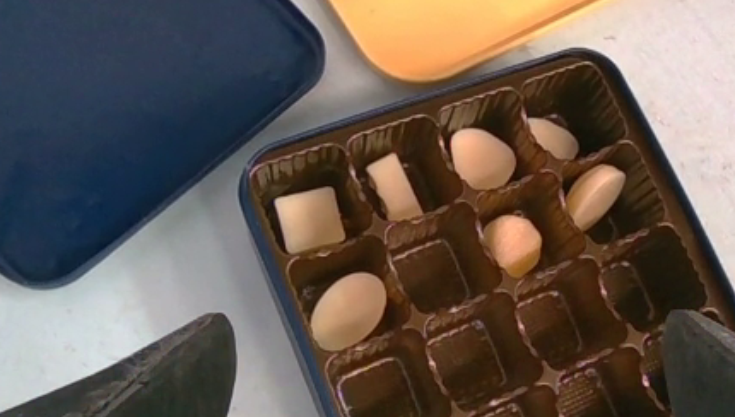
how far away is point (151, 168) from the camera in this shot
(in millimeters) 364 mm
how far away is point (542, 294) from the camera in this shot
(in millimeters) 335 mm
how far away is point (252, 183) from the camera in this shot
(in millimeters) 312 mm
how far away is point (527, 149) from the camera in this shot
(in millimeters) 352 mm
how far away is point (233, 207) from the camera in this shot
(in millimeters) 363 mm
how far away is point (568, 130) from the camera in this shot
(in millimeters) 368 mm
